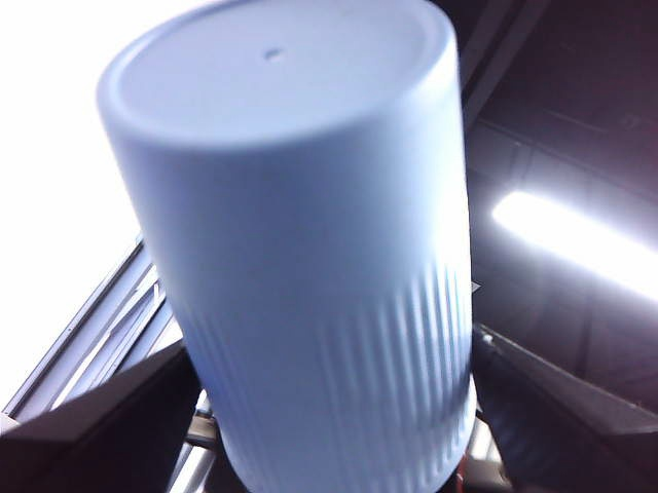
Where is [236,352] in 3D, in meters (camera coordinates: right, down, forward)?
(-0.019, 0.020, 0.089)

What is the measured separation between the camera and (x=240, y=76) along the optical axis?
7.4cm

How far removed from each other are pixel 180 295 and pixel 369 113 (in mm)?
48

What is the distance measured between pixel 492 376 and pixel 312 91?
7.6cm

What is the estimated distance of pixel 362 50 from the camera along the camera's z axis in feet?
0.243

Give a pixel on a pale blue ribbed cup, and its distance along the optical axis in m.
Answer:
(308, 235), 0.073 m

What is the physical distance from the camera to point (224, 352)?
0.296ft

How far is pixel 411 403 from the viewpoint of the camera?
8.7cm

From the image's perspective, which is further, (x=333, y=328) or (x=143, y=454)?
(x=333, y=328)

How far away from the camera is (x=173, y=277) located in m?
0.085

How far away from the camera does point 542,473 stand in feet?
0.171

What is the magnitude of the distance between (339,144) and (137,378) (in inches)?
2.64

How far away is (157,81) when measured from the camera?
0.245 feet

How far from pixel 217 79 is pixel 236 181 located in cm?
1.8

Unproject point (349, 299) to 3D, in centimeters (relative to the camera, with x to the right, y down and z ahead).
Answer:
(0.2, 0.9, 8.0)

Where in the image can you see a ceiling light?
(576, 242)

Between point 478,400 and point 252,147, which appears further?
point 478,400

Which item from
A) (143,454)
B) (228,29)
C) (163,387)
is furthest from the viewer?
(163,387)

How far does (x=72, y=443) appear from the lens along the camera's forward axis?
2.97 inches
